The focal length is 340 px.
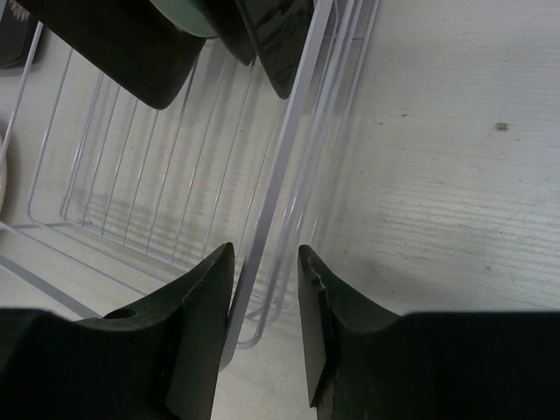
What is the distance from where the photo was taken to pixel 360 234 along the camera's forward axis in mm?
226

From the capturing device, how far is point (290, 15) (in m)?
0.166

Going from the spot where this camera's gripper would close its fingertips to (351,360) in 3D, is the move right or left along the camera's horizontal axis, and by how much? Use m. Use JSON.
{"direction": "right", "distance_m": 0.017}

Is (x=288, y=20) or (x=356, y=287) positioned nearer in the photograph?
(x=288, y=20)

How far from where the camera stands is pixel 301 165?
0.820 feet

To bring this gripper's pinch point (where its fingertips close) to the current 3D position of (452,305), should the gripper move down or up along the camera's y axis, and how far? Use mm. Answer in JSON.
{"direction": "down", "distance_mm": 36}

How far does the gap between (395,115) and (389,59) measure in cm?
3.9

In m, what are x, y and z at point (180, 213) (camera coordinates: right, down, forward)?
(-0.087, -0.002, 0.300)

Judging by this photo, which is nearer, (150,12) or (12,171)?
(150,12)

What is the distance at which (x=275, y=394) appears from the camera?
0.244m

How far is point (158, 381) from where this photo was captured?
58mm

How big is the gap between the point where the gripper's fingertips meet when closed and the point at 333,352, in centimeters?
9.1

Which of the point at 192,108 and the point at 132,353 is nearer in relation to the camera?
the point at 132,353

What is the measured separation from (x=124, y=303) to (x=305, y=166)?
0.217 metres

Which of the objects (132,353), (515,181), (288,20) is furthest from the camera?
(515,181)

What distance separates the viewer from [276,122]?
0.263 meters

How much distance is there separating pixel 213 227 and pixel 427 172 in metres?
0.166

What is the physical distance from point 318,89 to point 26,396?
9.77 inches

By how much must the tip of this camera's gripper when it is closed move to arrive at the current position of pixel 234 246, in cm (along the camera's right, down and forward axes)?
(-2.9, 0.8, 12.1)

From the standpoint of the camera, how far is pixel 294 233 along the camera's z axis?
0.814 feet

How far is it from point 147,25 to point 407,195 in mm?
193

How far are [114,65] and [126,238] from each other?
17.1cm

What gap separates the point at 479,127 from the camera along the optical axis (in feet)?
0.656

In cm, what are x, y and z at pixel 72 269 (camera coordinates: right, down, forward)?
(-22.3, 5.8, 36.4)

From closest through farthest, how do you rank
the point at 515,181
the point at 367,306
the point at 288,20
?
the point at 367,306 < the point at 288,20 < the point at 515,181

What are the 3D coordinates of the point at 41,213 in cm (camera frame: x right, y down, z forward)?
(-28.2, -0.1, 40.1)

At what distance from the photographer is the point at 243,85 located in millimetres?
281
